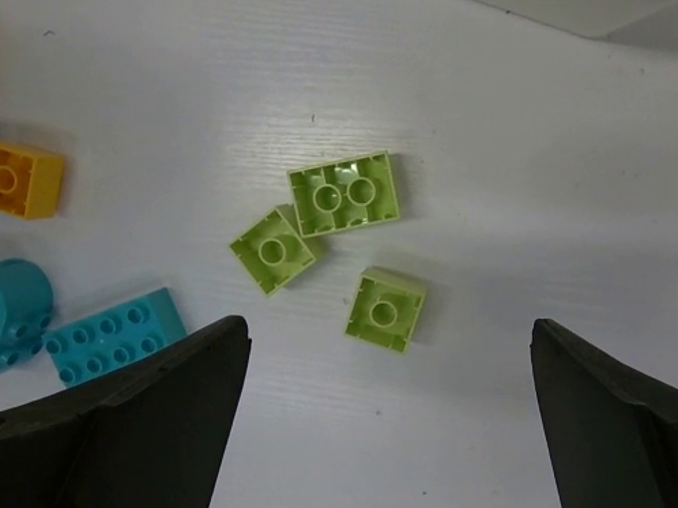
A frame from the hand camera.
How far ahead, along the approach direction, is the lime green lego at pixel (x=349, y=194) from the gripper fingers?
9.9 cm
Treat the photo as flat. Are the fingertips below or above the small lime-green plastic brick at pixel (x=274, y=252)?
below
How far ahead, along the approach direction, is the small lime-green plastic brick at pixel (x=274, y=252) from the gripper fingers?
8.6 cm
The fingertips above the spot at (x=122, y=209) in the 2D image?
no
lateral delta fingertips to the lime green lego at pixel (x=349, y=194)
left: 2.2 cm
